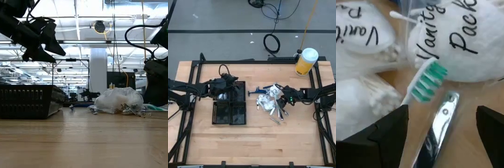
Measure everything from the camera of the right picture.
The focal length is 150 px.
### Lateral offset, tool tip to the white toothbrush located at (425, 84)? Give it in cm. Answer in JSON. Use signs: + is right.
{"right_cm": -1.1}

